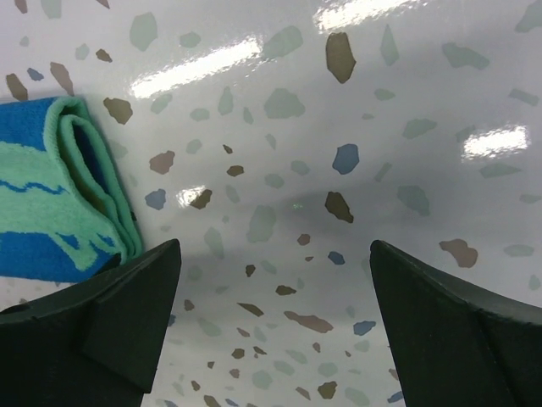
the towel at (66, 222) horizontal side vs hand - left
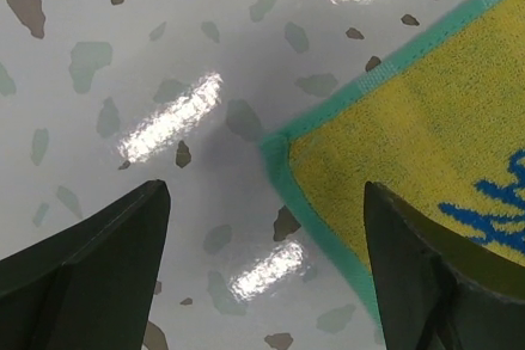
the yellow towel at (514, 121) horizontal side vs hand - right
